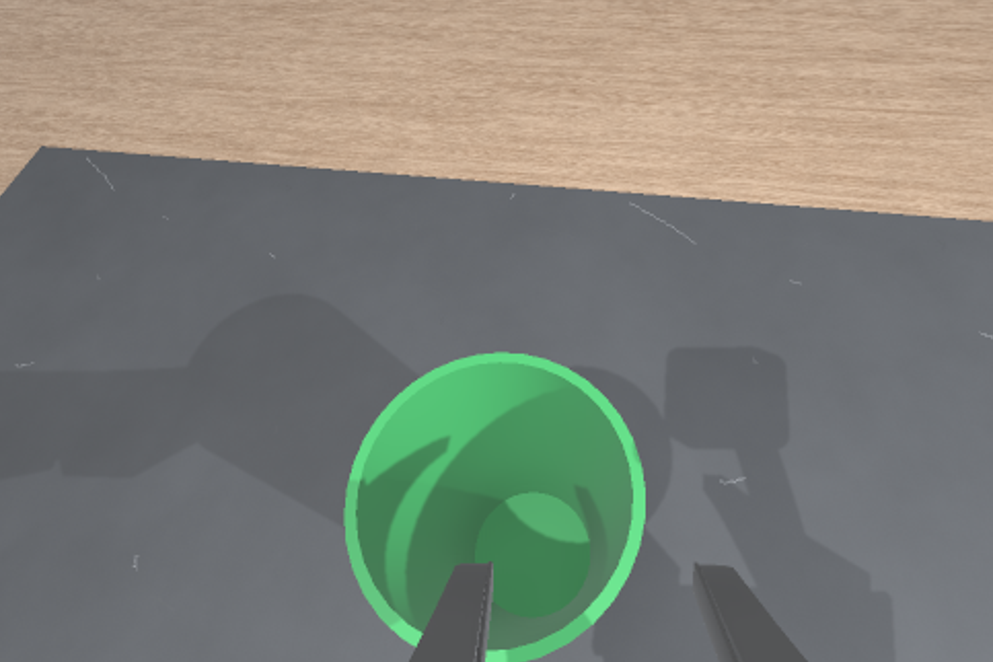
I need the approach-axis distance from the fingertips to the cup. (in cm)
12.2 cm
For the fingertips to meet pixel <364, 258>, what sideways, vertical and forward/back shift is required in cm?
left 10.8 cm, up 2.8 cm, forward 22.6 cm
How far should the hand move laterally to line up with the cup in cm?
left 2.7 cm
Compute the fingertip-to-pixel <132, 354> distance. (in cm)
30.0 cm
